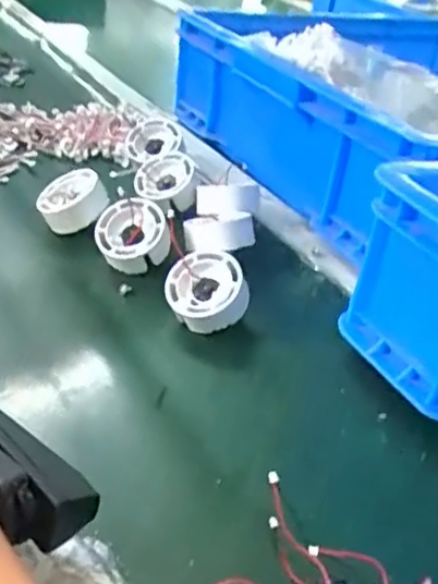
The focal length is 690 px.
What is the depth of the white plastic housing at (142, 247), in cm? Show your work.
Edge pixels: (132, 197), (132, 275)
Actual size ~ 6.0 cm
Size in pixels = 275 - 197 = 78 px
Distance from the camera = focal length * actual size / size in pixels = 690 * 6.0 / 78 = 53.1 cm
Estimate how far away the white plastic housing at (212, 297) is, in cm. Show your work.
Edge pixels: (164, 292), (250, 292)
Actual size ~ 6.0 cm
Size in pixels = 250 - 164 = 86 px
Distance from the camera = focal length * actual size / size in pixels = 690 * 6.0 / 86 = 48.1 cm
